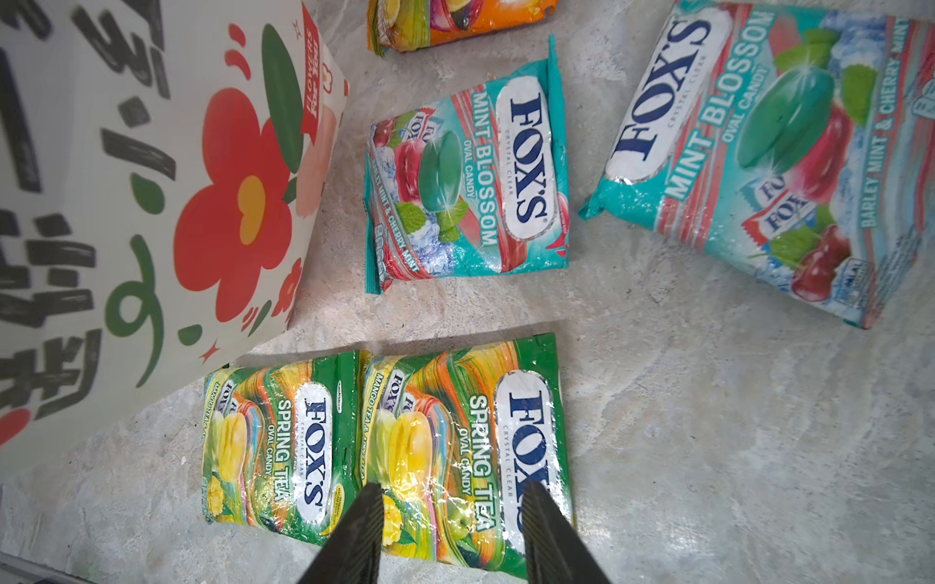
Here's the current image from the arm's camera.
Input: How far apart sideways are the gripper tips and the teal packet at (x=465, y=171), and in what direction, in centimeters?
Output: right by 1.3 centimeters
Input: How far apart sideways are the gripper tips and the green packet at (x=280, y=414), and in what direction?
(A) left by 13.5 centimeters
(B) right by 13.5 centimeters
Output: A
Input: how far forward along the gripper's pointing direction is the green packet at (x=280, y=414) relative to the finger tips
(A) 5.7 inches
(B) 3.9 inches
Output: A
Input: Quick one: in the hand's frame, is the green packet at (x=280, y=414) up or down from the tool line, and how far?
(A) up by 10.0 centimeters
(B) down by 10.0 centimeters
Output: B
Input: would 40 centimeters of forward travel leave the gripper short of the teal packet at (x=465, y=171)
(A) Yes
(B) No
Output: B
